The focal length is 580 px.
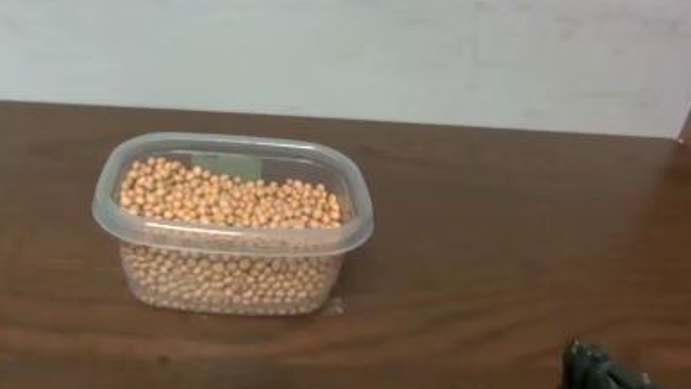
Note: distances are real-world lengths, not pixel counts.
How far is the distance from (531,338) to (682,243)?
208mm

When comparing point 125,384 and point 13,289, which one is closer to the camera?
point 125,384

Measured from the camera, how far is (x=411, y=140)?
618mm

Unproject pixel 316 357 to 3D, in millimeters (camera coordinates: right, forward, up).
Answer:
(-17, 326, -92)

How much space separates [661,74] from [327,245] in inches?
22.62

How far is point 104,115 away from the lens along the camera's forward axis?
563mm

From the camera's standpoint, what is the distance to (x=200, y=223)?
29.8cm

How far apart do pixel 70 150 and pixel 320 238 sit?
0.994ft

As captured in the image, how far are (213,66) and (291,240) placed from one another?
0.34 metres

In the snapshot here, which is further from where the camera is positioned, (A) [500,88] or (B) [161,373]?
(A) [500,88]

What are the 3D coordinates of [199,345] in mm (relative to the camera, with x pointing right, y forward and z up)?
(-83, 318, -86)

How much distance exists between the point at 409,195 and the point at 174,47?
0.27m

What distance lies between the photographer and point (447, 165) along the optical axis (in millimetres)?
575

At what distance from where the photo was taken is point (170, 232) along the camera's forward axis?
0.955 ft

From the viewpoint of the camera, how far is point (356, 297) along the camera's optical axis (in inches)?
14.95

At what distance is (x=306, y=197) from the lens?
0.38m

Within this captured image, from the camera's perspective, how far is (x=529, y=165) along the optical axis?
600 mm

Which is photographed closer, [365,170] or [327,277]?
[327,277]

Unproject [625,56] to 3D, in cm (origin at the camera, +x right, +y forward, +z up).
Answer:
(30.8, 69.9, 15.4)

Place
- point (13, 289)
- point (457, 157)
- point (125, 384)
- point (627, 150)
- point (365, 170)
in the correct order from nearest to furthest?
point (125, 384), point (13, 289), point (365, 170), point (457, 157), point (627, 150)

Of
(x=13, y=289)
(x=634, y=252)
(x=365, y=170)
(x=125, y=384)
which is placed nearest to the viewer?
(x=125, y=384)

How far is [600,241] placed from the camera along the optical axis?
1.580ft

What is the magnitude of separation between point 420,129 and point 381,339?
0.34 m
